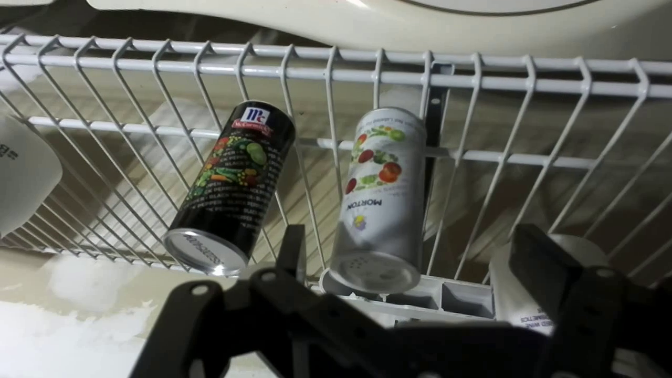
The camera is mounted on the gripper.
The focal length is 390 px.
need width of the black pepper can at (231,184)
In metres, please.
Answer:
~0.038 m
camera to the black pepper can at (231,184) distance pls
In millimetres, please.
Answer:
~185 mm
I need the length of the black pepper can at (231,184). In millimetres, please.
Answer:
~97 mm
